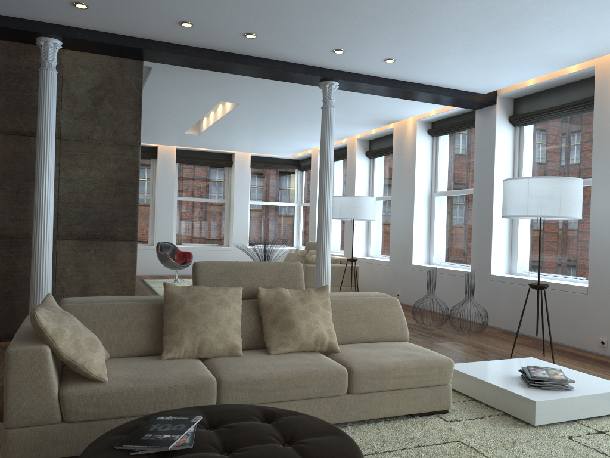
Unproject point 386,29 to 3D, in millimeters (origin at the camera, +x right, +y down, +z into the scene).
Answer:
(735, -1787, 4738)

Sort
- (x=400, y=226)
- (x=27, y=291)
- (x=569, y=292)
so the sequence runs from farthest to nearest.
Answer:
1. (x=400, y=226)
2. (x=569, y=292)
3. (x=27, y=291)

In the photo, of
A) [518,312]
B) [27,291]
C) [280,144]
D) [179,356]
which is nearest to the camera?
[179,356]

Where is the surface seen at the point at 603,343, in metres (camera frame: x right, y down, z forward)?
(3.03, 1.16, 5.35)

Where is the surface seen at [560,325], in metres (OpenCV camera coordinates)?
(2.83, 1.07, 5.85)

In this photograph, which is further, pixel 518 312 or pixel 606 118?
pixel 518 312

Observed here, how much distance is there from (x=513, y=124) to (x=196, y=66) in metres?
4.13

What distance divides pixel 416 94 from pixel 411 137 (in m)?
2.15

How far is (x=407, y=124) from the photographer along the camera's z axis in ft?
28.8

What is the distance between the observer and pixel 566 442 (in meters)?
3.01

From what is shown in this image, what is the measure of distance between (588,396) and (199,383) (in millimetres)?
2453

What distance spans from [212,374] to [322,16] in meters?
3.11

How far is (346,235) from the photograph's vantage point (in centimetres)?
1069

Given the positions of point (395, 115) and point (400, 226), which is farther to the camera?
point (400, 226)

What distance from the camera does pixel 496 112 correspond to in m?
6.88

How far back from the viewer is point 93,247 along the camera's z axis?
5418 millimetres

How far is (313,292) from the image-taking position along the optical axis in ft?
12.0

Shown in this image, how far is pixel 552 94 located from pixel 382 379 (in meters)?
4.81

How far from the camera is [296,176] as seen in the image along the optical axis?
45.8 feet

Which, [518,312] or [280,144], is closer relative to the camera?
[518,312]

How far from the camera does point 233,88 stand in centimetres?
694

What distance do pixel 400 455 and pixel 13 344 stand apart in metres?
2.00

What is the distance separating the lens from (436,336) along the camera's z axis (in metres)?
6.08
